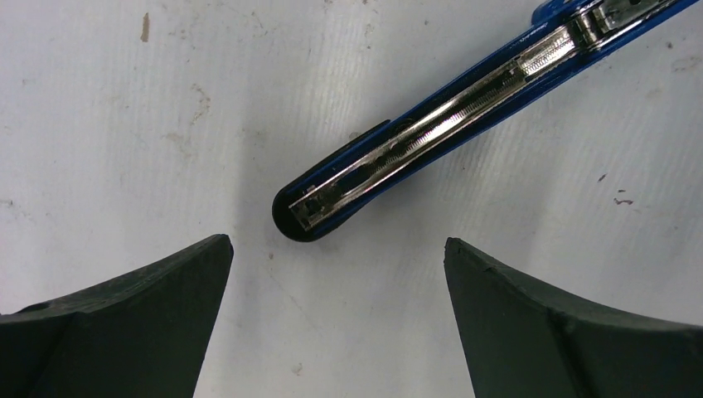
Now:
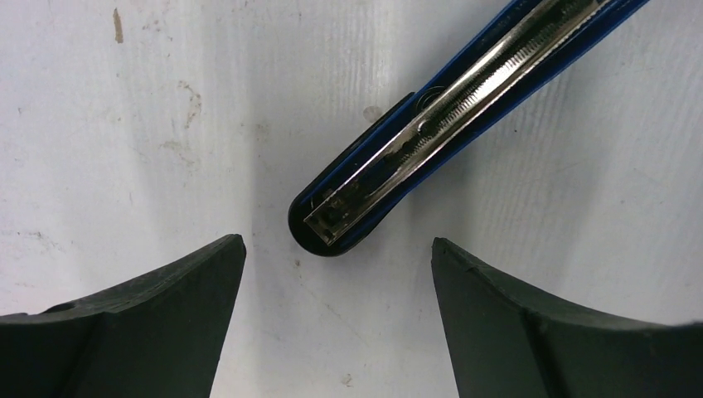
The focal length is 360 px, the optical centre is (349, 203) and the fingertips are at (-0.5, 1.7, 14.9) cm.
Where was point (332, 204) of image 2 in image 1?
[313, 197]
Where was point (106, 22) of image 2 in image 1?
[135, 22]
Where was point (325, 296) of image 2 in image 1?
[290, 288]
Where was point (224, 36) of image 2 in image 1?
[242, 54]
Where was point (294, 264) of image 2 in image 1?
[268, 256]
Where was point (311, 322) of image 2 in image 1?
[274, 312]
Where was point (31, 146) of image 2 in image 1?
[27, 116]
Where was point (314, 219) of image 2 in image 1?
[296, 208]
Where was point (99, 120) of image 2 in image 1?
[106, 104]
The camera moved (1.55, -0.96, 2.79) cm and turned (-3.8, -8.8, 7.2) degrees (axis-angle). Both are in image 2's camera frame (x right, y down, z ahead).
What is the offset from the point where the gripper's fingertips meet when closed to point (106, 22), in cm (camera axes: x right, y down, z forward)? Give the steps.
In image 1: (135, 22)
Lens distortion: small
Without the rotation = (135, 22) rotated by (3.8, 8.8, -7.2) degrees = (178, 31)
Disparity in x = 178 - 106 = 72 px
Pixels from centre = 178 - 349 = -171 px
Depth = (focal length × move right - pixels from centre × move ahead) / disparity = (360 × 1.55 - (-171) × 2.79) / 72 = (558 - (-477.09)) / 72 = 1035.09 / 72 = 14.4 cm
Right of the camera ≈ -9.9 cm
Down from the camera ≈ -7.3 cm
Offset = (right, down, depth) - fingertips = (-9.9, -7.3, 14.4) - (-0.5, 1.7, 14.9) = (-9.4, -9.0, -0.5) cm
Between the fingers? no
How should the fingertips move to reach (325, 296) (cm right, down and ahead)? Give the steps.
In image 1: (290, 288)
Lens distortion: small
Without the rotation = (290, 288) rotated by (3.8, 8.8, -7.2) degrees = (355, 265)
Disparity in y = 265 - 296 = -31 px
Pixels from centre = 265 - 203 = 62 px
Depth = (focal length × move down - pixels from centre × move ahead) / disparity = (360 × (-0.96) - 62 × 2.79) / (-31) = (-345.6 - 172.98) / (-31) = -518.58 / (-31) = 16.7 cm
Right of the camera = (x - centre x) × depth / focal length = (325 - 349) × 16.7 / 360 = -1.1 cm
Down from the camera = (y - centre y) × depth / focal length = (296 - 203) × 16.7 / 360 = 4.3 cm
Offset = (right, down, depth) - fingertips = (-1.1, 4.3, 16.7) - (-0.5, 1.7, 14.9) = (-0.6, 2.6, 1.8) cm
Between the fingers? no
